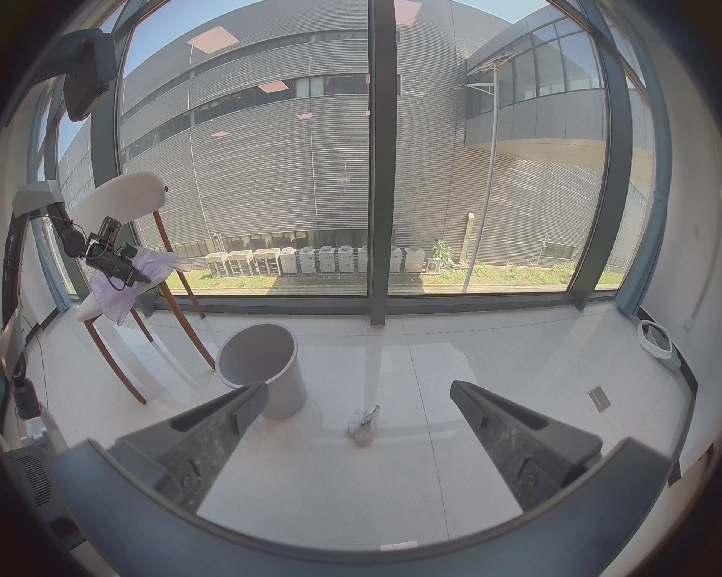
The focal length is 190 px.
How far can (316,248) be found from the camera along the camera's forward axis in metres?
0.870

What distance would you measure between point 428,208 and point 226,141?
916 mm

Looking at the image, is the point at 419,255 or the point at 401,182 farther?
the point at 419,255

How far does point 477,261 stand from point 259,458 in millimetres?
1196

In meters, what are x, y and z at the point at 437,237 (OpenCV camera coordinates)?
(0.354, -0.240, 0.851)

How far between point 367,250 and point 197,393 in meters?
0.912

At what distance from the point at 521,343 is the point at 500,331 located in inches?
4.75

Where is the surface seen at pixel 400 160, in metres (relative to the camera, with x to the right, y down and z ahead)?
(0.156, -0.505, 0.677)

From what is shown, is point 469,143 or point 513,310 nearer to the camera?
point 469,143

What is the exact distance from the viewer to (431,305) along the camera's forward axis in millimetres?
931

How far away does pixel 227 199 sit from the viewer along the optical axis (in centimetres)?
73.3

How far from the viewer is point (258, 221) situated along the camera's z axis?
2.614 feet

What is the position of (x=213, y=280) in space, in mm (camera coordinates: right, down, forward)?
(-836, -52, 947)

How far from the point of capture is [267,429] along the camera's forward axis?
0.481 metres

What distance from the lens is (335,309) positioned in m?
0.925

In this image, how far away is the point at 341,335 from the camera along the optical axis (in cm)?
82.9

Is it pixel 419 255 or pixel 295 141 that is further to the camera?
pixel 419 255

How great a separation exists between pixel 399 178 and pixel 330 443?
94.8 cm

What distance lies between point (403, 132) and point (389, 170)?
253 millimetres

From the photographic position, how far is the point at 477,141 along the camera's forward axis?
0.622m

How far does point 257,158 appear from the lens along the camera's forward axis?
0.649 meters
